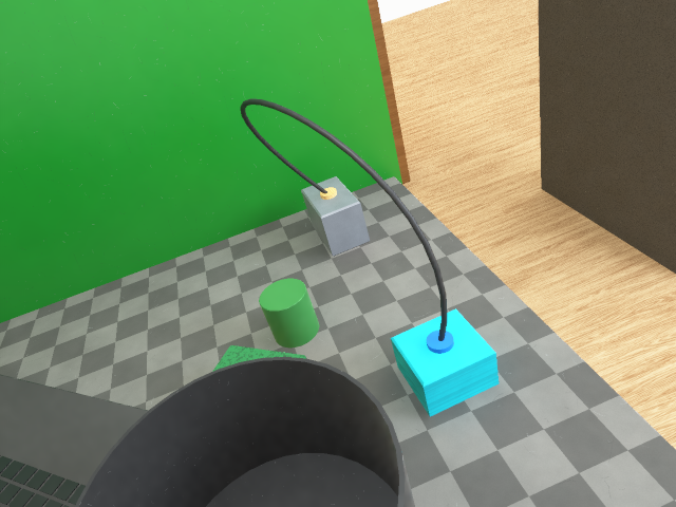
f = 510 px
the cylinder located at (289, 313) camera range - 51 cm
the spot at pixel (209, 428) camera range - 39 cm
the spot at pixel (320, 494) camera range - 40 cm
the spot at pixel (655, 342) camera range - 122 cm
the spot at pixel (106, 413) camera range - 51 cm
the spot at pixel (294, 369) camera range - 37 cm
